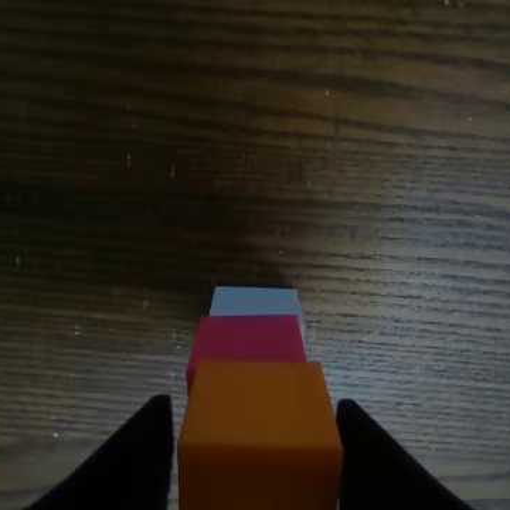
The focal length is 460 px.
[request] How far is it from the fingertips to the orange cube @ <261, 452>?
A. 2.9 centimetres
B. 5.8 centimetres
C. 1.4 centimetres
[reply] A
